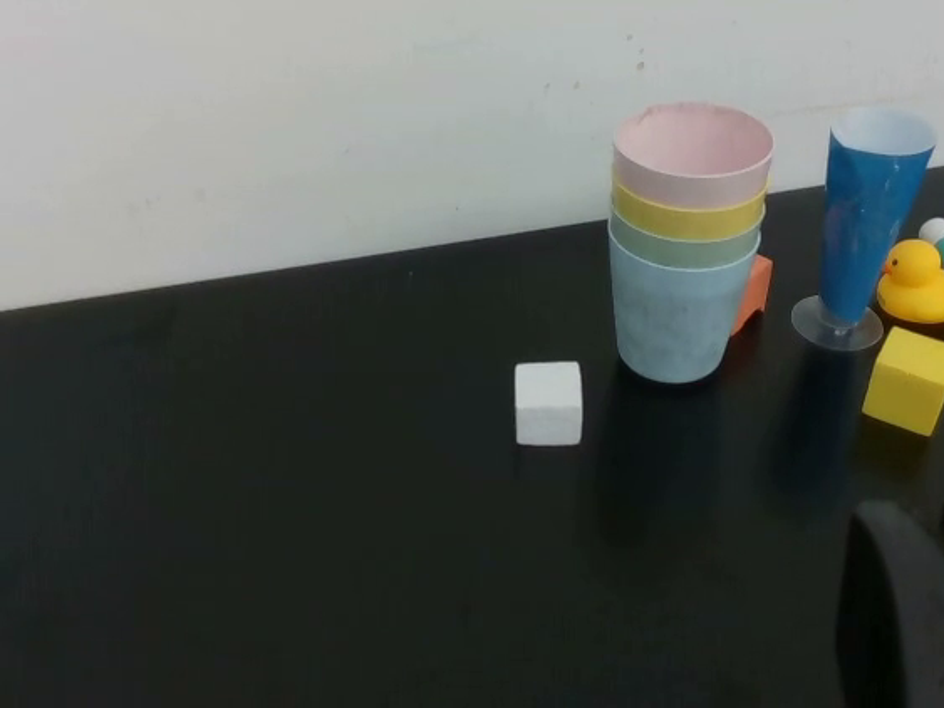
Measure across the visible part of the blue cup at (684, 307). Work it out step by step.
Physical size ≈ 6.5 cm
Endpoints: (615, 304), (737, 311)
Size in the image = √((737 - 615)² + (311 - 304)²) = 122 px
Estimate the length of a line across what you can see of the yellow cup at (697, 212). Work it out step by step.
Physical size ≈ 7.1 cm
Endpoints: (615, 207), (760, 217)
Size in the image = √((760 - 615)² + (217 - 207)²) = 145 px
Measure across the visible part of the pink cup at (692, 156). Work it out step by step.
Physical size ≈ 8.0 cm
Endpoints: (614, 156), (770, 156)
Size in the image = 770 - 614 = 156 px
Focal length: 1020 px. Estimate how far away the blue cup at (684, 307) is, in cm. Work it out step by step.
Distance from the camera = focal length × physical size / size in the image = 1020 × 6.5 / 122 = 54.3 cm
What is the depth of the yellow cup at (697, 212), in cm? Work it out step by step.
Distance from the camera = focal length × physical size / size in the image = 1020 × 7.1 / 145 = 49.9 cm
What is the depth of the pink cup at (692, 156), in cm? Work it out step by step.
Distance from the camera = focal length × physical size / size in the image = 1020 × 8.0 / 156 = 52.3 cm
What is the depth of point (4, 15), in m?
0.52
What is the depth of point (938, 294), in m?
0.61
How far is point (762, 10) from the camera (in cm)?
66.1
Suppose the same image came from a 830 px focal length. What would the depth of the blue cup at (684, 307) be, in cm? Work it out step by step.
Distance from the camera = focal length × physical size / size in the image = 830 × 6.5 / 122 = 44.2 cm
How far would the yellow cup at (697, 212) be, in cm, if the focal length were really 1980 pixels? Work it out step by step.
Distance from the camera = focal length × physical size / size in the image = 1980 × 7.1 / 145 = 97.0 cm
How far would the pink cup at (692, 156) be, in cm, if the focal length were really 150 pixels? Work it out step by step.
Distance from the camera = focal length × physical size / size in the image = 150 × 8.0 / 156 = 7.7 cm
